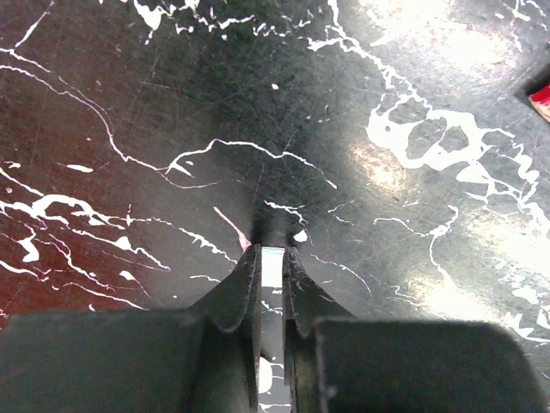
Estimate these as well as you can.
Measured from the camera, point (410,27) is 100 millimetres away.
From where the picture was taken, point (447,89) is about 109 millimetres away.
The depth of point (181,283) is 168 millimetres.
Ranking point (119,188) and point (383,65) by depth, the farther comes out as point (119,188).
